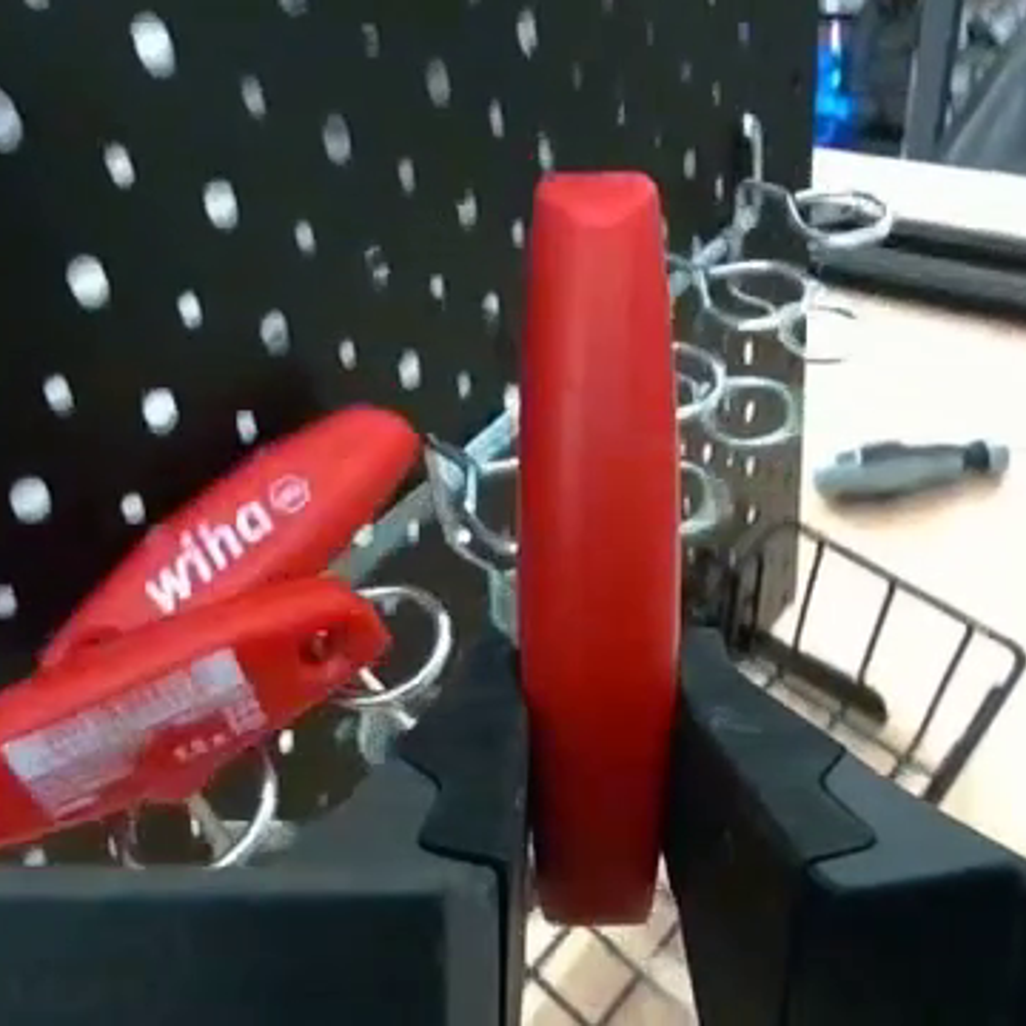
Is the red handle near 597,474 small enough across to fit a 1 inch opening? Reply YES or NO.
YES

Longest side of the red handle near 597,474 — how long? Answer in inches. Reply in plain English.
Judging from the image, the red handle near 597,474 is about 2.7 inches long.

Work out how far the red T-handled key near 132,716 is from the camera's viewpoint. Answer in inches. Reply in plain English.
The distance from the camera to the red T-handled key near 132,716 is 5.2 inches.

What's the camera depth reading for the red handle near 597,474? Answer in inches. Reply in plain English.
From the viewpoint of this photo, the red handle near 597,474 is 3.2 inches away.

Now find how far the red handle near 597,474 is from the red T-handled key near 132,716. Answer in inches. Reply in plain English.
Between the red T-handled key near 132,716 and the red handle near 597,474, the distance is 3.5 inches.

